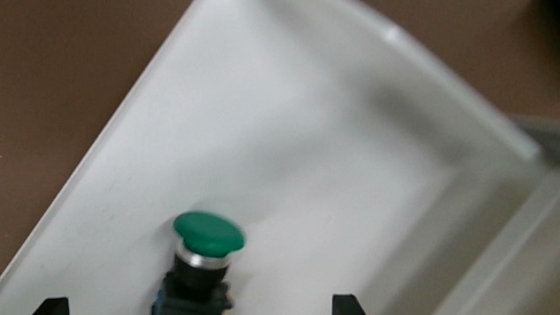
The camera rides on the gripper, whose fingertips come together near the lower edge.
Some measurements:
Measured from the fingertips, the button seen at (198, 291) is 7.6 cm away.
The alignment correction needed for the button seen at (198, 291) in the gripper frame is 0.6 cm left and 2.9 cm down.
